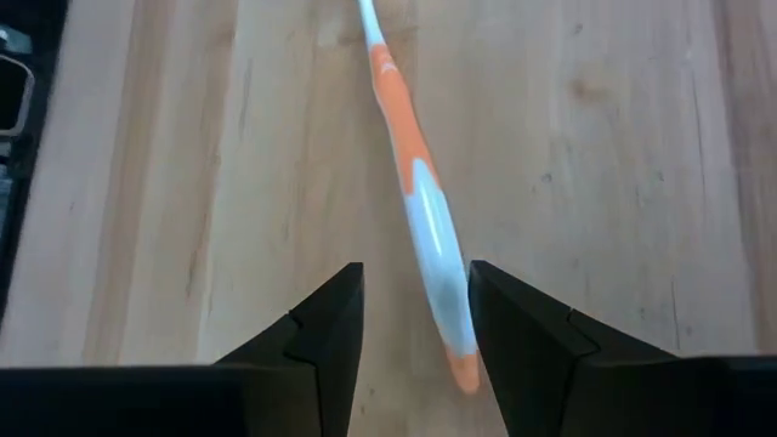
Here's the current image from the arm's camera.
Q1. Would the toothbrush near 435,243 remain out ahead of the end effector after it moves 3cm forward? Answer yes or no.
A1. No

